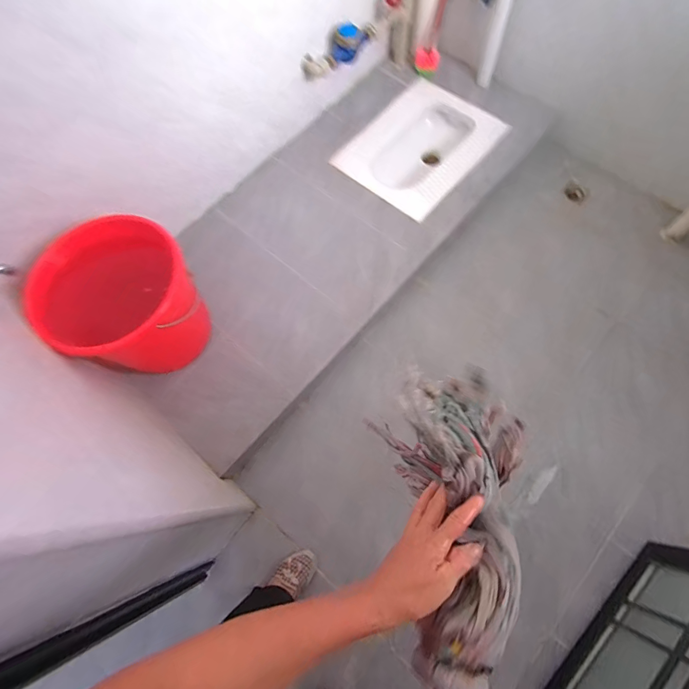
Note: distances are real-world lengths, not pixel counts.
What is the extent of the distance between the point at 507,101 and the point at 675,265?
92.0 cm

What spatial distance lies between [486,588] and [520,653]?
36.58 inches

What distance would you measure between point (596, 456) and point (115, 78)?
5.708ft

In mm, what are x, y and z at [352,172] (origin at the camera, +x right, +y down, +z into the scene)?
(31, -668, 1515)

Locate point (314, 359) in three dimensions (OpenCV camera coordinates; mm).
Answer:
(-91, 47, 1210)

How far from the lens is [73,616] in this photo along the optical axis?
556 mm

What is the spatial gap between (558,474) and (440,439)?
99.3 cm

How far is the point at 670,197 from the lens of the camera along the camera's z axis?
4.676 ft

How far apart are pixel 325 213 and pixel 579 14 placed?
3.559 ft

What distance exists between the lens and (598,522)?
1.143m

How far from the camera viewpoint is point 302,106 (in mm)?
1462

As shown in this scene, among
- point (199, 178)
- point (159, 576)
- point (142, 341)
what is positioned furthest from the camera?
point (199, 178)

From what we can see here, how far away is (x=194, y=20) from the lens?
1074 mm

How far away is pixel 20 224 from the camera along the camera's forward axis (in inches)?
38.14

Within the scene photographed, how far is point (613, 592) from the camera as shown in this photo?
1058 mm

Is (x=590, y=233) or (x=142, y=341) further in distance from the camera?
(x=590, y=233)

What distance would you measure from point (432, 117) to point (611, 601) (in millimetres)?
1746

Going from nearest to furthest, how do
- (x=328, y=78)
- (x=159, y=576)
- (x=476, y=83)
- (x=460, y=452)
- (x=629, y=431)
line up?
1. (x=460, y=452)
2. (x=159, y=576)
3. (x=629, y=431)
4. (x=328, y=78)
5. (x=476, y=83)

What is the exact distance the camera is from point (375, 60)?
1621 mm

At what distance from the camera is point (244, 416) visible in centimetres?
113.4

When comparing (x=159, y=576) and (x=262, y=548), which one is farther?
(x=262, y=548)

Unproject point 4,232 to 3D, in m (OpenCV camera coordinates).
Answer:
(-0.815, -0.268, 0.937)

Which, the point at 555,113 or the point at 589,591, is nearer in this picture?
the point at 589,591
